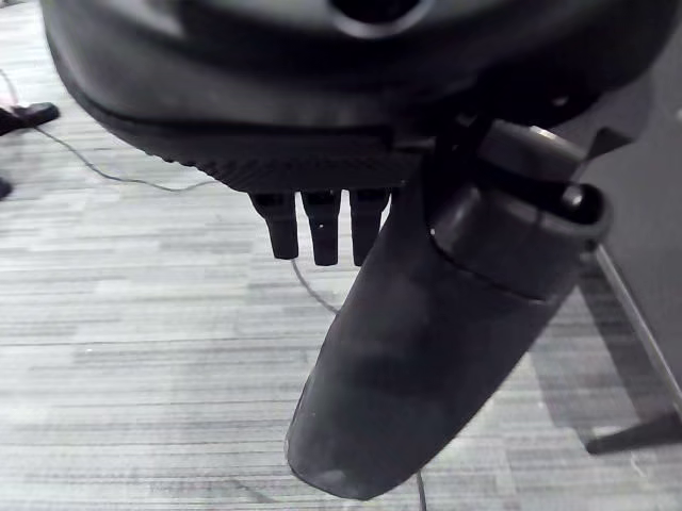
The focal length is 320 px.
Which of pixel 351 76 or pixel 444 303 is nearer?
pixel 351 76

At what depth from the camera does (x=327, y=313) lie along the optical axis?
69.5 cm

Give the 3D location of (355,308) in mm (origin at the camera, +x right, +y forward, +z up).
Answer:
(0, 90, -11)

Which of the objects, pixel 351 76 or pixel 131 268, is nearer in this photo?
pixel 351 76

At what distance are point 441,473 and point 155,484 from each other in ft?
1.505

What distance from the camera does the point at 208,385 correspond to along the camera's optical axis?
0.601 m

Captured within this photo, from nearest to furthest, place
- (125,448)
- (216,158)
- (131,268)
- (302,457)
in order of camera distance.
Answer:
(216,158) → (302,457) → (125,448) → (131,268)

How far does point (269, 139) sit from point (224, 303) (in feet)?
2.323

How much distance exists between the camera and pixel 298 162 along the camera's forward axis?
0.071 meters

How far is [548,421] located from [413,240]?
661mm

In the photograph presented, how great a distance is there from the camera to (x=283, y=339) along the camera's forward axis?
2.162ft

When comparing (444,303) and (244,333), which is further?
(244,333)

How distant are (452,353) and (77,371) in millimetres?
799

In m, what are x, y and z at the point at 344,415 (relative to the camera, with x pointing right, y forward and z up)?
(-0.003, 0.096, -0.044)

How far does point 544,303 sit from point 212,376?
65.9 centimetres

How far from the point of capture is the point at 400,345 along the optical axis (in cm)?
7.8

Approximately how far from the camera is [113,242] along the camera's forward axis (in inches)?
31.80

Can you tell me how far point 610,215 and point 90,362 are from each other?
825 millimetres

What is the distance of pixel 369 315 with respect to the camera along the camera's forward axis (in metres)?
0.083

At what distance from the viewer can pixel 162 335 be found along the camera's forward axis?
0.661m

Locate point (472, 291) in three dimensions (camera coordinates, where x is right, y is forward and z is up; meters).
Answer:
(0.023, 0.064, -0.004)

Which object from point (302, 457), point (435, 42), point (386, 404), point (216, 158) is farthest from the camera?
point (302, 457)

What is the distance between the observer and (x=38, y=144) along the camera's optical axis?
1036 millimetres
